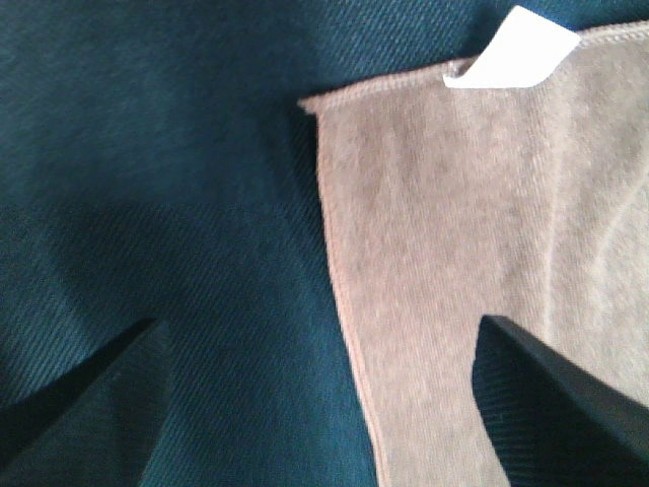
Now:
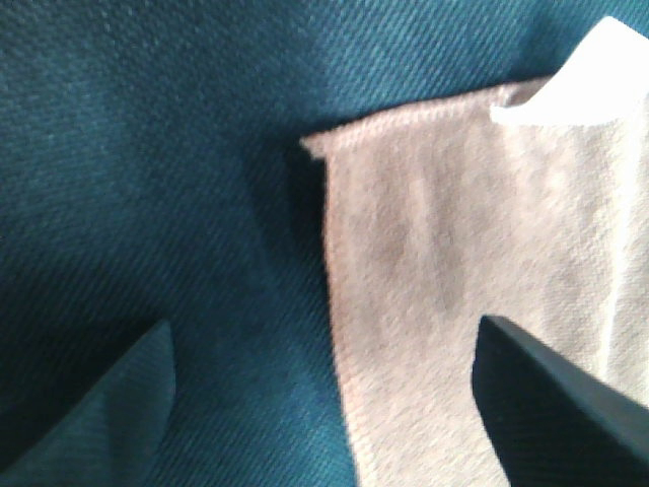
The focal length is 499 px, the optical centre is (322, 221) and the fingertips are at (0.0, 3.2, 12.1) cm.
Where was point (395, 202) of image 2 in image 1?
[372, 151]
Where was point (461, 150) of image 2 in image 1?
[422, 111]
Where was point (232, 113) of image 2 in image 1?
[249, 84]
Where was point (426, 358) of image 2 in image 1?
[401, 274]
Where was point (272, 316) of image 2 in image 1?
[281, 237]
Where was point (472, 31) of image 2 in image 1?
[428, 21]
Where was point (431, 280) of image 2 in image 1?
[402, 211]
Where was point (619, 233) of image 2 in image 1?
[554, 177]
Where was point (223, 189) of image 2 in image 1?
[243, 141]
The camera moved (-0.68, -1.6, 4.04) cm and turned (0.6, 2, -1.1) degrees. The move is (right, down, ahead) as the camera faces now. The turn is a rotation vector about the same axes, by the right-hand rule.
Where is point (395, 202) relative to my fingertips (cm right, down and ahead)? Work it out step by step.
Match in image 1: (372, 151)
Lens distortion: small
Corrected for the turn = (372, 151) rotated by (-0.6, -2, 1.1) degrees = (356, 157)
Disparity in y = 157 - 202 = -45 px
Pixels from centre = 157 - 221 = -64 px
Depth = (focal length · move down - pixels from centre · move ahead) / disparity = (499 · (-1.6) - (-64) · 4.04) / (-45) = (-798.4 - (-258.56)) / (-45) = -539.84 / (-45) = 12.0 cm
Right of the camera = (x - centre x) · depth / focal length = (395 - 322) · 12.0 / 499 = 1.8 cm
Down from the camera = (y - centre y) · depth / focal length = (202 - 221) · 12.0 / 499 = -0.5 cm
Offset = (right, down, depth) - fingertips = (1.8, -0.5, 12.0) - (0.0, 3.2, 12.1) = (1.8, -3.7, -0.1) cm
Between the fingers? no
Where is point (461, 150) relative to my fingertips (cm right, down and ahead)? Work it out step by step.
Match in image 1: (422, 111)
Lens distortion: small
Corrected for the turn = (422, 111) rotated by (-0.6, -2, 1.1) degrees = (406, 119)
Disparity in x = 406 - 461 = -55 px
Pixels from centre = 406 - 322 = 84 px
Depth = (focal length · move right - pixels from centre · move ahead) / disparity = (499 · (-0.68) - 84 · 4.04) / (-55) = (-339.32 - 339.36) / (-55) = -678.68 / (-55) = 12.3 cm
Right of the camera = (x - centre x) · depth / focal length = (461 - 322) · 12.3 / 499 = 3.4 cm
Down from the camera = (y - centre y) · depth / focal length = (150 - 221) · 12.3 / 499 = -1.8 cm
Offset = (right, down, depth) - fingertips = (3.4, -1.8, 12.3) - (0.0, 3.2, 12.1) = (3.4, -5.0, 0.2) cm
Between the fingers? no
